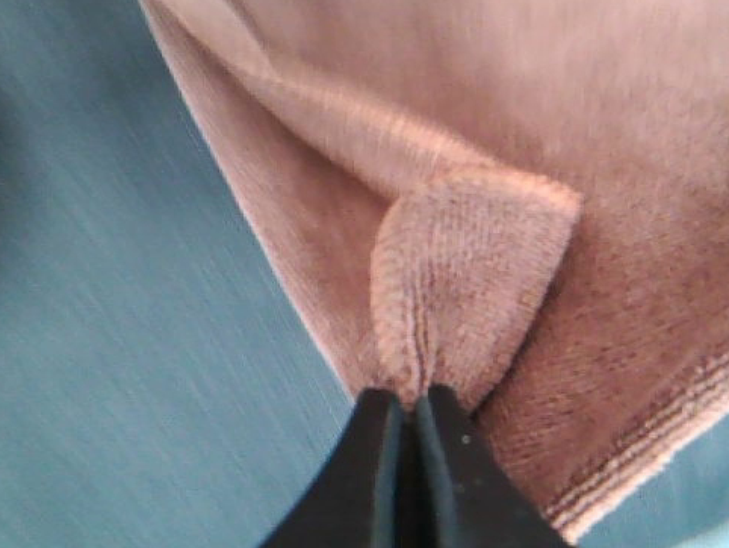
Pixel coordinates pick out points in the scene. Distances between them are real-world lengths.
* **pixel [71, 129] to pixel [445, 460] straight line:** 193 millimetres
* **distance from camera to pixel [372, 398]:** 112 millimetres
* **pixel [229, 56] camera range:** 226 millimetres
* **pixel [507, 67]–pixel [229, 56] distance:** 86 millimetres
